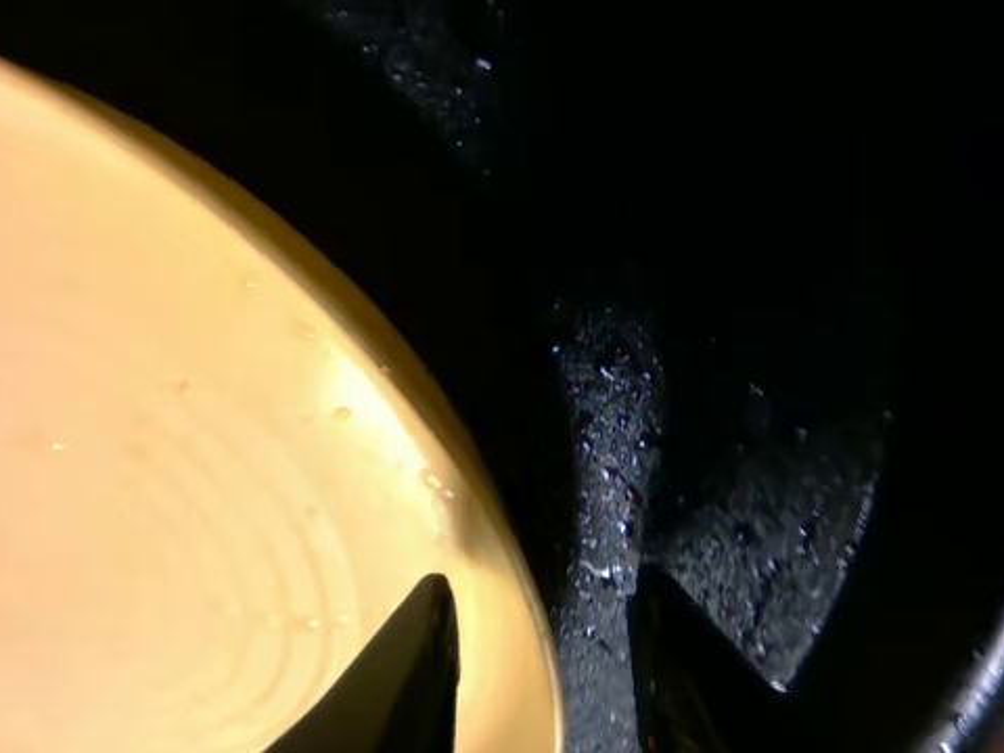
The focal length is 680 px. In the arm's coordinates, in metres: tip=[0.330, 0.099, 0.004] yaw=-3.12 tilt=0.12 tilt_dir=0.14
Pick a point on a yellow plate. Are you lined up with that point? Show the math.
Yellow plate: pixel (111, 482)
Where the gripper would land: (528, 593)
Offset right in the picture: about -0.066 m
Offset up in the picture: about 0.011 m
Picture right, in the arm's axes = (cos(yaw), sin(yaw)) = (cos(-3.12), sin(-3.12)) = (-1.000, -0.022)
Picture up, in the arm's axes = (-sin(yaw), cos(yaw)) = (0.022, -1.000)
Move = offset right * picture right + offset up * picture up = -0.066 * (-1.000, -0.022) + 0.011 * (0.022, -1.000) = (0.066, -0.010) m
Goal = tip + move = (0.330, 0.099) + (0.066, -0.010) = (0.396, 0.089) m
Distance to move = sqrt(0.066^2 + (-0.010)^2) = 0.067 m
Lined up (within 0.02 m)? 0.067 >= 0.02, so no
